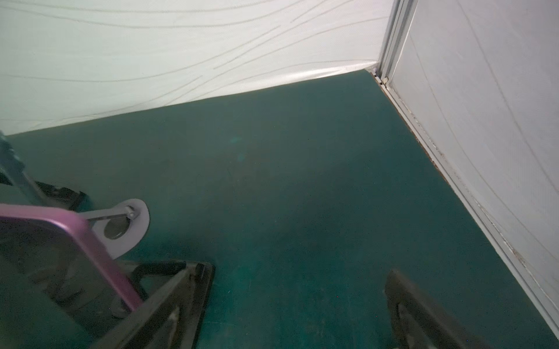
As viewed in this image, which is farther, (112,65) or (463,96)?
(112,65)

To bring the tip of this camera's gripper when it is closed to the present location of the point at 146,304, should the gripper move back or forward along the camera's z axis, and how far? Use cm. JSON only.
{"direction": "back", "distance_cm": 2.7}

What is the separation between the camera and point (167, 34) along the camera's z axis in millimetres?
348

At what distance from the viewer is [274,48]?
0.399m

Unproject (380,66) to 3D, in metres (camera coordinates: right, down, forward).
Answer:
(0.211, -0.222, 0.458)

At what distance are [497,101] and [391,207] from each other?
188 mm

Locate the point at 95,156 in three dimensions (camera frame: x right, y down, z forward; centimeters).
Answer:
(-36.7, -2.0, 36.9)

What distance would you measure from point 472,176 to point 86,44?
675mm

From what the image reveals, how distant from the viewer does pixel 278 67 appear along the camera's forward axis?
43.1 cm

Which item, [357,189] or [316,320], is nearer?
[316,320]

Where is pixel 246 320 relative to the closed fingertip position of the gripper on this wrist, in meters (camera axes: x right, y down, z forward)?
(-0.047, 0.106, 0.121)

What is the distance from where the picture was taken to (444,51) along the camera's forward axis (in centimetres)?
31.8

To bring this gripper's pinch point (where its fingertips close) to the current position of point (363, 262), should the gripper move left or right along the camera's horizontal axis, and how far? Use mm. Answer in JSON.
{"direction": "right", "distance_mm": 90}

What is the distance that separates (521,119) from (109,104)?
70.7cm

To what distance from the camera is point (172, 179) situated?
12.84 inches

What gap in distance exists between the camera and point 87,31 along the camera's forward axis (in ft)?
1.067

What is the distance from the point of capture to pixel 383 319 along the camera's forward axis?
0.206 meters

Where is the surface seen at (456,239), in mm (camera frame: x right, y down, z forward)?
(206, 82, 242)

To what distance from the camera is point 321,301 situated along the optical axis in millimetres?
219

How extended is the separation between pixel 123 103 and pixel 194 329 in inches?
18.04

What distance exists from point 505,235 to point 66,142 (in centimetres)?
76.2

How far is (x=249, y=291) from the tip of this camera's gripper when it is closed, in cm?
16.6

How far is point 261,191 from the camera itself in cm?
30.0

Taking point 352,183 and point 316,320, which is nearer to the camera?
point 316,320

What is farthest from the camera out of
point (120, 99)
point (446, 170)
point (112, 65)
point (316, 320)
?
point (120, 99)

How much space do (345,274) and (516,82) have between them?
0.969 ft

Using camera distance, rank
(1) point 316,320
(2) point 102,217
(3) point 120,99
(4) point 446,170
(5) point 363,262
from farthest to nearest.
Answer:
1. (3) point 120,99
2. (4) point 446,170
3. (2) point 102,217
4. (5) point 363,262
5. (1) point 316,320
